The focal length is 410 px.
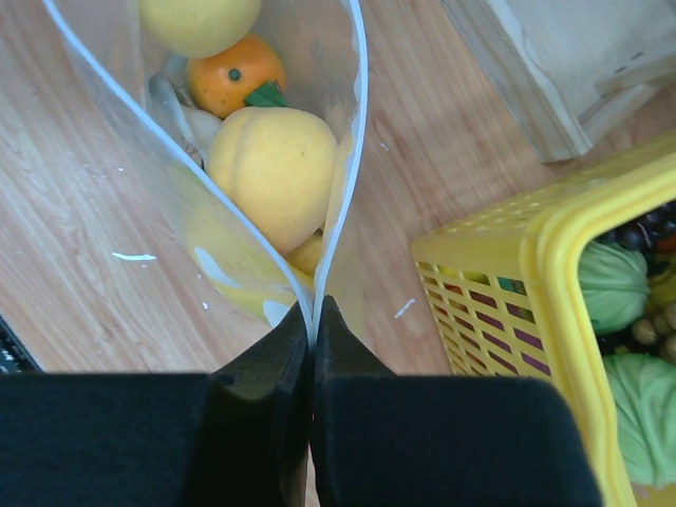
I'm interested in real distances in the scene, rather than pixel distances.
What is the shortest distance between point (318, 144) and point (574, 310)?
13.9 cm

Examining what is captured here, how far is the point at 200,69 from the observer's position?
0.772 feet

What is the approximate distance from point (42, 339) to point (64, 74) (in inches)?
8.43

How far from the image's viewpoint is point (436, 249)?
0.321 meters

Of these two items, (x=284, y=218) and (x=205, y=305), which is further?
(x=205, y=305)

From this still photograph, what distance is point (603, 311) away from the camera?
1.141 feet

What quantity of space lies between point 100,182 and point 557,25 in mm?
455

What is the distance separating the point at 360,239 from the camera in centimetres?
38.6

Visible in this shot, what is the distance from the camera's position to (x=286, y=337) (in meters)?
0.101

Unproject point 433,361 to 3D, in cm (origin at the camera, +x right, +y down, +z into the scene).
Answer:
(9.9, 11.1, 41.2)

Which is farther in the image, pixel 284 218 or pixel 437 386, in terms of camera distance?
pixel 284 218

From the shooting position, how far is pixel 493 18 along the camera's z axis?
34.9 cm

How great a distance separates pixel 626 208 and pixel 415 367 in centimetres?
28.4

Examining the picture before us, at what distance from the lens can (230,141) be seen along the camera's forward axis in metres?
0.210

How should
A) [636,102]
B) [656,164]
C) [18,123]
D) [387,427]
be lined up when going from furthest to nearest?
[636,102] → [18,123] → [656,164] → [387,427]

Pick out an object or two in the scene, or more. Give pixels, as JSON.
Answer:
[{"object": "zipper", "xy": [357, 116]}]

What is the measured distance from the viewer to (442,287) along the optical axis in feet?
1.095

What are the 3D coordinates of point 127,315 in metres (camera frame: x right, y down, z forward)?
(-0.176, 0.055, 0.345)
